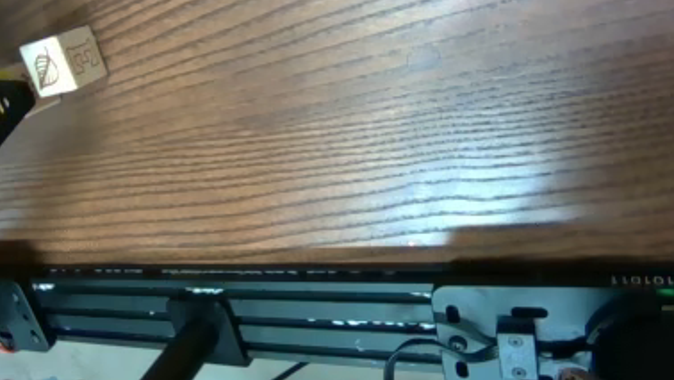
**Question:** What's the depth of the point at x=580, y=0 in this frame?
1) 43.2 cm
2) 133.5 cm
3) 24.6 cm
4) 75.9 cm
**Answer:** 3) 24.6 cm

**Question:** Along the viewing direction, how far away is the point at x=90, y=143?
1) 66.8 cm
2) 36.0 cm
3) 123.8 cm
**Answer:** 2) 36.0 cm

**Question:** How far from the camera would you say the point at x=616, y=77 is?
1) 47.2 cm
2) 7.4 cm
3) 13.8 cm
4) 25.5 cm
**Answer:** 4) 25.5 cm

**Question:** What's the depth of the point at x=66, y=116 in this frame?
1) 129.6 cm
2) 18.7 cm
3) 68.0 cm
4) 35.7 cm
**Answer:** 4) 35.7 cm

